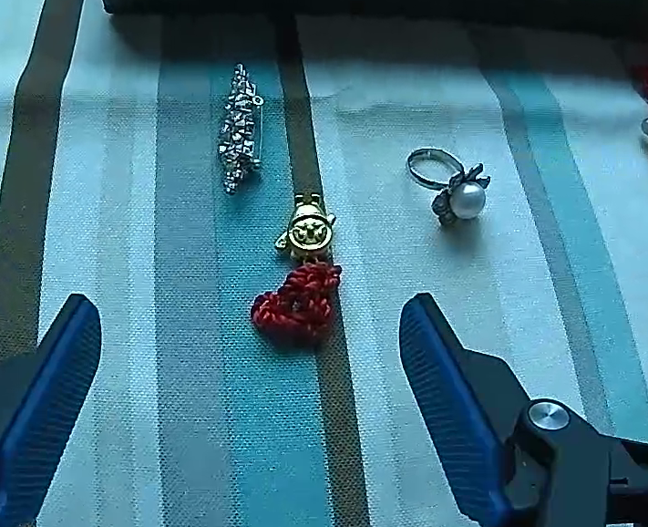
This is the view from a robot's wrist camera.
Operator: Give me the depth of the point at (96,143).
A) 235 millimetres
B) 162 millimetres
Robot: B
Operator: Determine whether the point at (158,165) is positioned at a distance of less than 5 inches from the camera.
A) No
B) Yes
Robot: A
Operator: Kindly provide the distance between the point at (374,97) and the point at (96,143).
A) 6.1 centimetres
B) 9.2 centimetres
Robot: B
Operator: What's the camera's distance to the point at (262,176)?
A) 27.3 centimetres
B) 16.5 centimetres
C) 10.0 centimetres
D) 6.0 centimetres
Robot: B
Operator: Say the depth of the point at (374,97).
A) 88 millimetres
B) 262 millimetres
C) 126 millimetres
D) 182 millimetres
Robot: D
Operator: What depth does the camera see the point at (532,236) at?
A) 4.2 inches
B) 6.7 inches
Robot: B
